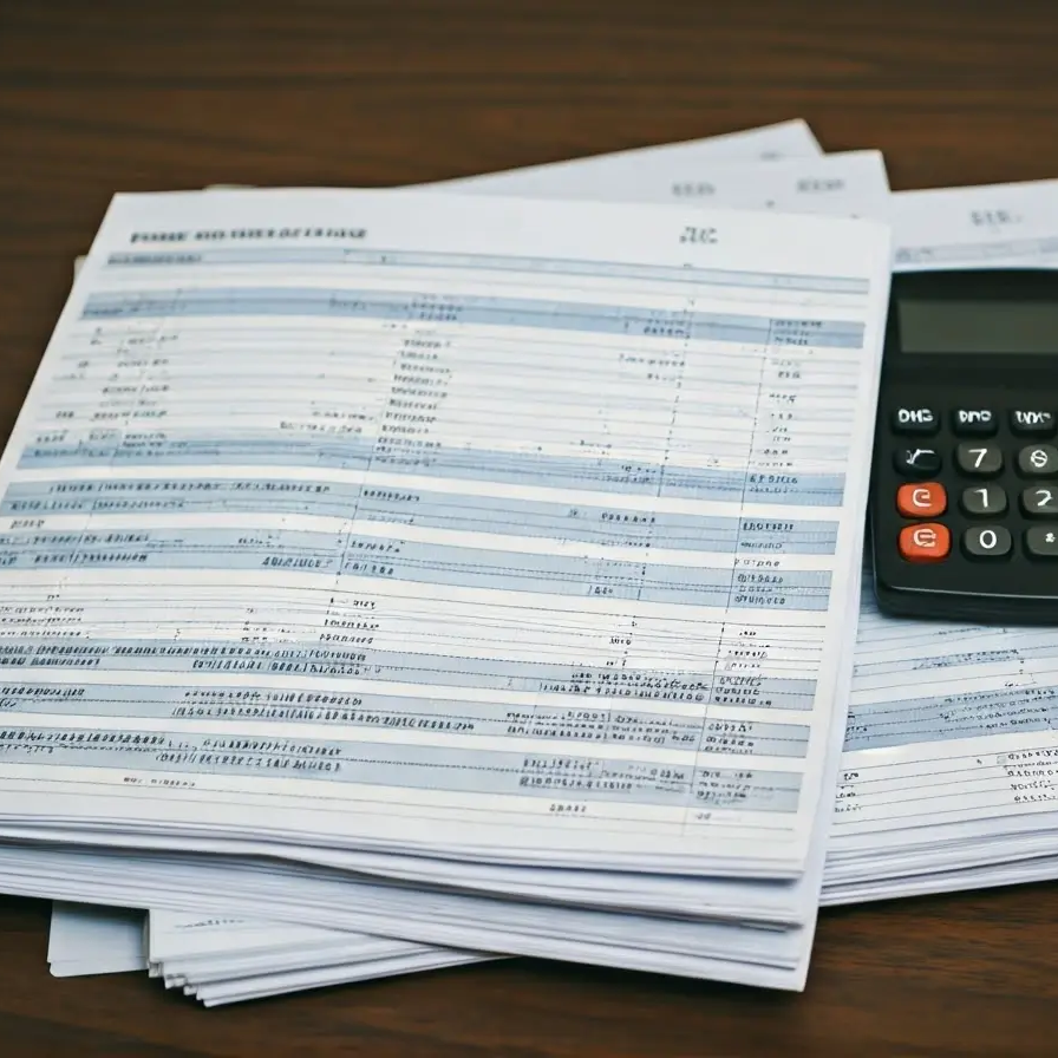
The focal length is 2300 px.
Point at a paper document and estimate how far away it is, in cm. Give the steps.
Location: (651, 157)
Edges: (424, 188), (815, 136)
Span in pixels = √((815 - 424)² + (188 - 136)²) = 394 px
Physical span ≈ 11.7 cm
Depth = focal length × physical span / span in pixels = 2300 × 11.7 / 394 = 68.3 cm
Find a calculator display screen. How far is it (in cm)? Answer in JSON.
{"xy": [1050, 328], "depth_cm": 58.8}
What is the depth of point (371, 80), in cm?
72.5
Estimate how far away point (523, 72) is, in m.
0.726
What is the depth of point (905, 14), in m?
0.740
